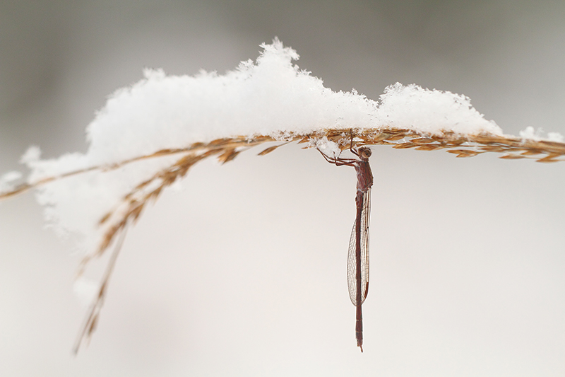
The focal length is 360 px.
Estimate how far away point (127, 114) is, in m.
0.03
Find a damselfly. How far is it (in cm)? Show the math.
Pixel: (358, 233)
Edge pixels: (352, 135), (362, 349)
Size in pixels = √((362 - 352)² + (349 - 135)²) = 214 px
True size ≈ 3.8 cm
Depth = focal length · true size / size in pixels = 360 · 3.8 / 214 = 6.4 cm
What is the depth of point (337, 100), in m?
0.04
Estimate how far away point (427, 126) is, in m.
0.04
